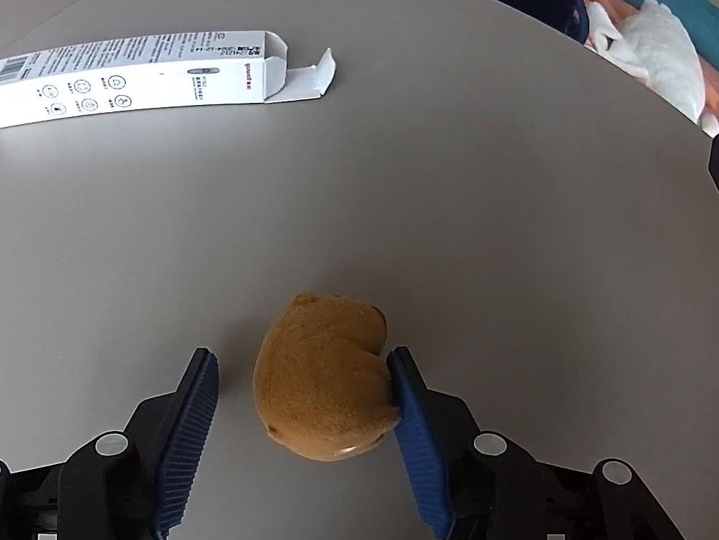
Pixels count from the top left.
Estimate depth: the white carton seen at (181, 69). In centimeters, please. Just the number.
16.2

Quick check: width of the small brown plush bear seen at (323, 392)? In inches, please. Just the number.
1.3

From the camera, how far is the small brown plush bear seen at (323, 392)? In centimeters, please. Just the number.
10.2

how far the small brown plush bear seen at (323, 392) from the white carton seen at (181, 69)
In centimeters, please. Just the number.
13.7

